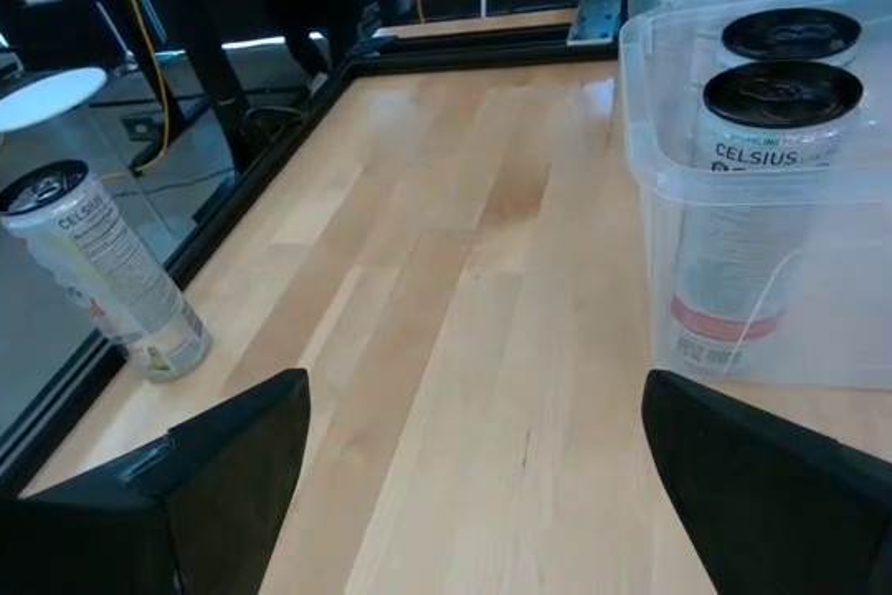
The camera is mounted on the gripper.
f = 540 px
Tell me how long the soda can is, end to end.
(A) 16.1 centimetres (B) 3.4 centimetres (C) 1.5 centimetres (D) 7.4 centimetres
(A) 16.1 centimetres
I'd like to know the width of the soda can.
(A) 2.8 centimetres (B) 5.4 centimetres (C) 1.5 centimetres
(B) 5.4 centimetres
Let me know the depth of the soda can.
(A) 190.9 centimetres (B) 31.7 centimetres (C) 104.9 centimetres (D) 57.7 centimetres
(B) 31.7 centimetres
